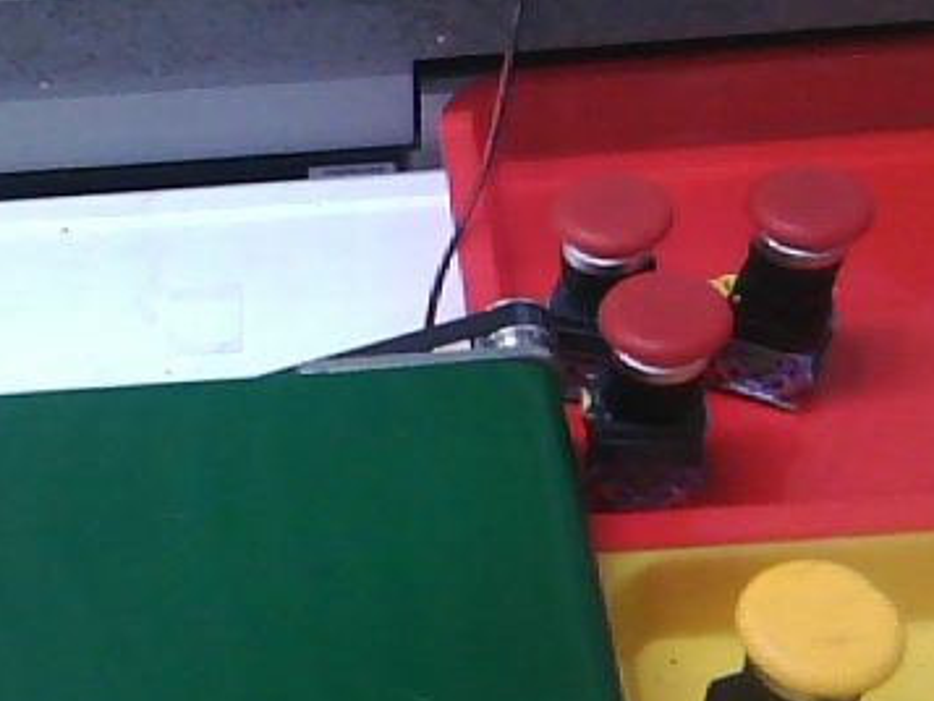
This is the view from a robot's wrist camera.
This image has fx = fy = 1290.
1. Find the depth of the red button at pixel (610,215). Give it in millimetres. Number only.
408
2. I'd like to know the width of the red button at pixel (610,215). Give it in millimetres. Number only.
35
